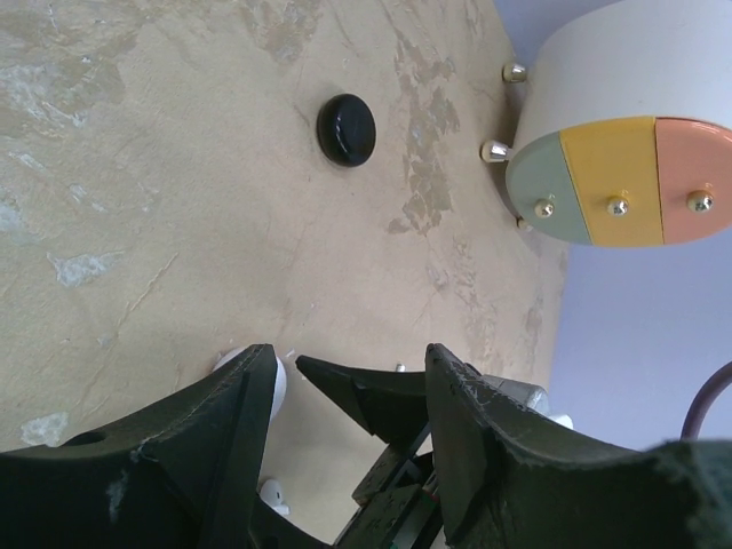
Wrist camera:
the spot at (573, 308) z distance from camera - 85.0cm.
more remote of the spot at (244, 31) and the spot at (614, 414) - The spot at (614, 414).
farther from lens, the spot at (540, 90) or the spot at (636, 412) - The spot at (636, 412).
